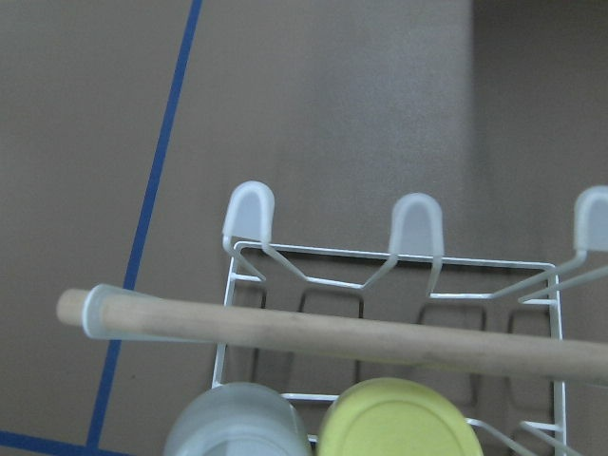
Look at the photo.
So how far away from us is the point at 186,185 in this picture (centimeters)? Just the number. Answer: 36.5
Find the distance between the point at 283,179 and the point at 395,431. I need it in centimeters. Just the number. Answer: 23.6
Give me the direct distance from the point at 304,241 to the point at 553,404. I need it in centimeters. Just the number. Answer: 20.0
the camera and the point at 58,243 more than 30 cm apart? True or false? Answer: true
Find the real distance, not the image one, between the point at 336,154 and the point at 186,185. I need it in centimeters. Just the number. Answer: 12.7
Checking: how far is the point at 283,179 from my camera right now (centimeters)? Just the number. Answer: 35.5
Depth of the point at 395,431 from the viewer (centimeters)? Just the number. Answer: 15.3
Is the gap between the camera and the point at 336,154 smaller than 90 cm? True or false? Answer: true
